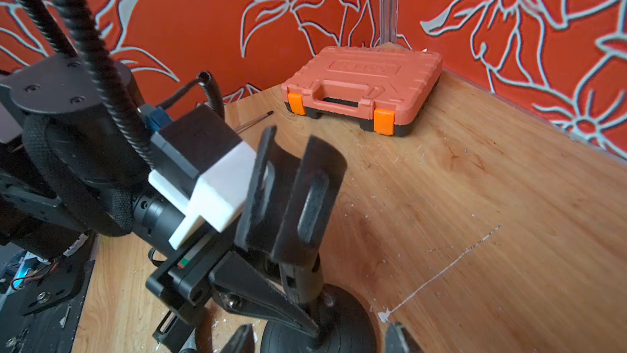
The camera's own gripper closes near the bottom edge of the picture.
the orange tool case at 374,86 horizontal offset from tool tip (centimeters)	right by 9
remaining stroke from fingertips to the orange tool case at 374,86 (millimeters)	414
